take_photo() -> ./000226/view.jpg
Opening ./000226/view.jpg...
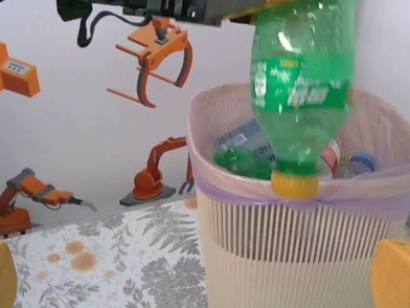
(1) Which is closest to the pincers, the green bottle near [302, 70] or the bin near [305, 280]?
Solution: The green bottle
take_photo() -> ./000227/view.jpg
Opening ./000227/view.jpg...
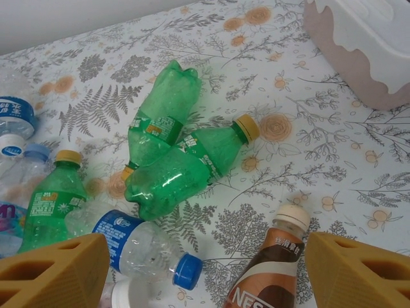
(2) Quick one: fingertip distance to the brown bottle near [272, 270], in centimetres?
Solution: 14.3 cm
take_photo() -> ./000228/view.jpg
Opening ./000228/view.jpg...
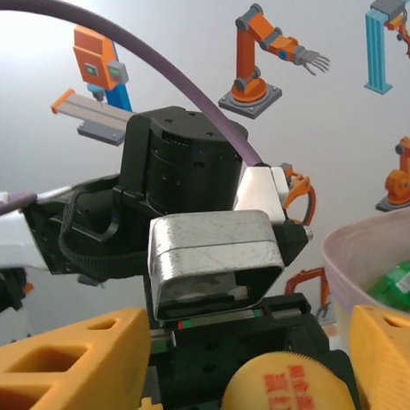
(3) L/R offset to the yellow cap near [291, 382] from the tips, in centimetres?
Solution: 1.0 cm right
